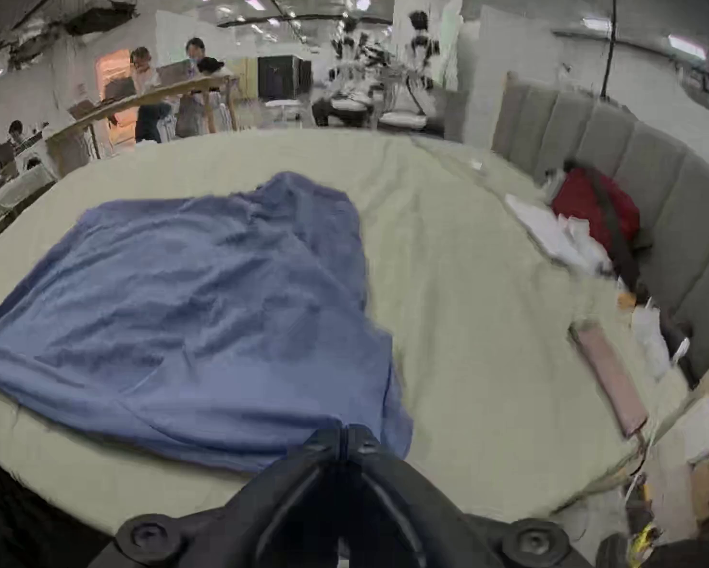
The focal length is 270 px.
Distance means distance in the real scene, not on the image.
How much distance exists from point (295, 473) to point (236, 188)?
0.529 metres

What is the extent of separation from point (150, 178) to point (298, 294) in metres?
0.631

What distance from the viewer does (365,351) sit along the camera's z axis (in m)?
0.229

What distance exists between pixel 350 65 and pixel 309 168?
10.787 ft

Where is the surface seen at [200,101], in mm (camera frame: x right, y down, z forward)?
(-1368, -1688, 1881)

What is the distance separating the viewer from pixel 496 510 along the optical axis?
144 mm

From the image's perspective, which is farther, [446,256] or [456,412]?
[446,256]

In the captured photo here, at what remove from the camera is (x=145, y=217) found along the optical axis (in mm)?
393

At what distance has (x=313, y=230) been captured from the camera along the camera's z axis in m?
0.350

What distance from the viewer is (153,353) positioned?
206 mm

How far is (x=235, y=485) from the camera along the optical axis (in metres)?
0.154

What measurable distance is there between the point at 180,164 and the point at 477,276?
2.579 feet

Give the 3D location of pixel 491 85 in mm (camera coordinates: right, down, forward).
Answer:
(1470, -2161, 2221)

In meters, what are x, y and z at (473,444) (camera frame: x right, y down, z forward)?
(0.100, 0.131, 0.187)

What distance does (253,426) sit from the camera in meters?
0.172

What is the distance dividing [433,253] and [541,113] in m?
0.819

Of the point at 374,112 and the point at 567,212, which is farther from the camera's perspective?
the point at 374,112

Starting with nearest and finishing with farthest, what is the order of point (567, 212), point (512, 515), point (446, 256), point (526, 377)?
point (512, 515), point (526, 377), point (446, 256), point (567, 212)

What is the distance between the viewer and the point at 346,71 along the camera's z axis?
2842 millimetres

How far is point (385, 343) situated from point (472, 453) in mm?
122

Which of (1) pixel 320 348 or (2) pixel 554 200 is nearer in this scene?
(1) pixel 320 348

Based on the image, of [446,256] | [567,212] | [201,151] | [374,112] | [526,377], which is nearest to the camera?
[526,377]

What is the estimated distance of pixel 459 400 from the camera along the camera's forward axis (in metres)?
0.217
